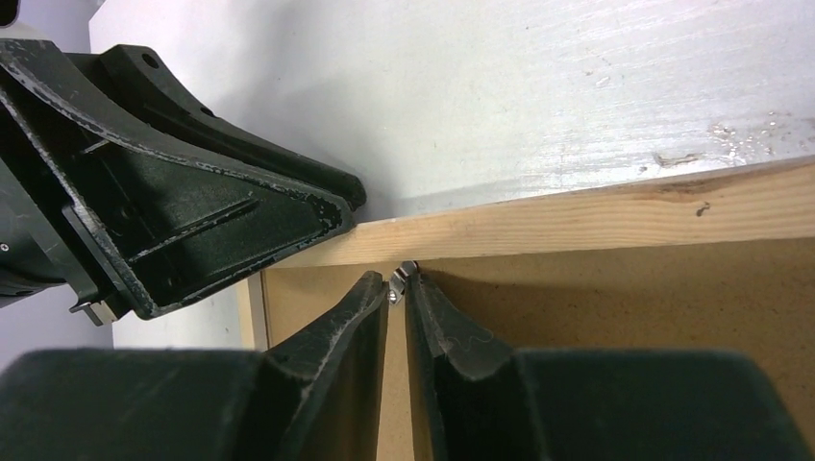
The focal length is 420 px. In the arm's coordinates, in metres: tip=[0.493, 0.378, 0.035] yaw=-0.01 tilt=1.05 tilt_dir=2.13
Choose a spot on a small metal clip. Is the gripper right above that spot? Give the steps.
Small metal clip: at (402, 275)
Spot straight below the gripper: (401, 280)
Error right in the picture ≈ 0.001 m
Error up in the picture ≈ 0.002 m
Picture right, in the arm's axes = (cos(yaw), sin(yaw)) = (cos(-0.01), sin(-0.01)) = (1.000, -0.010)
Picture up, in the arm's axes = (-sin(yaw), cos(yaw)) = (0.010, 1.000)
Move = error right * picture right + error up * picture up = 0.001 * (1.000, -0.010) + 0.002 * (0.010, 1.000) = (0.001, 0.002) m
New position = tip + move = (0.493, 0.378) + (0.001, 0.002) = (0.494, 0.380) m
Distance to move = sqrt(0.001^2 + 0.002^2) = 0.002 m
Lined up (within 0.02 m)? 0.002 < 0.02, so yes
